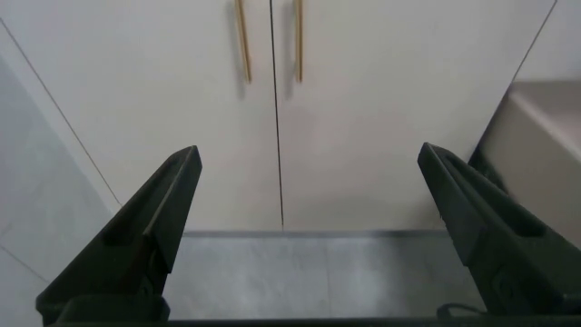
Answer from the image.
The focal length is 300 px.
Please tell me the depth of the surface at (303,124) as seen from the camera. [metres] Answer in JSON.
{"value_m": 0.581}
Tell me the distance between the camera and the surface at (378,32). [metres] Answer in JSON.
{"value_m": 0.457}
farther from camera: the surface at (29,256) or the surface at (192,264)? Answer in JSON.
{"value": "surface at (192,264)"}
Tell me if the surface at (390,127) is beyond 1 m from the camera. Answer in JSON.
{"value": false}
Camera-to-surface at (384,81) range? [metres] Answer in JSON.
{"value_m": 0.515}
